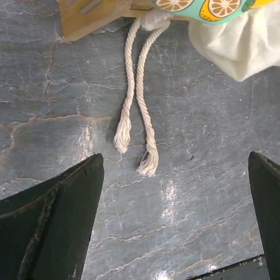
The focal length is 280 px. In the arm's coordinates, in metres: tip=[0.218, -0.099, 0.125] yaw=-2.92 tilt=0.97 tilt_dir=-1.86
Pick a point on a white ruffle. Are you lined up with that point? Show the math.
White ruffle: at (252, 39)
Where the gripper would land if it went straight down: (97, 139)
Gap right in the picture ~ 0.041 m
Gap up in the picture ~ 0.067 m
Picture right, in the arm's axes = (cos(yaw), sin(yaw)) = (cos(-2.92), sin(-2.92)) = (-0.976, -0.220)
Picture up, in the arm's axes = (-sin(yaw), cos(yaw)) = (0.220, -0.976)
Move = gap right * picture right + gap up * picture up = 0.041 * (-0.976, -0.220) + 0.067 * (0.220, -0.976) = (-0.025, -0.074) m
New position = tip + move = (0.218, -0.099) + (-0.025, -0.074) = (0.193, -0.173) m
Length of the move = sqrt((-0.025)**2 + (-0.074)**2) = 0.078 m
Lined up (within 0.02 m)? 0.078 >= 0.02, so no
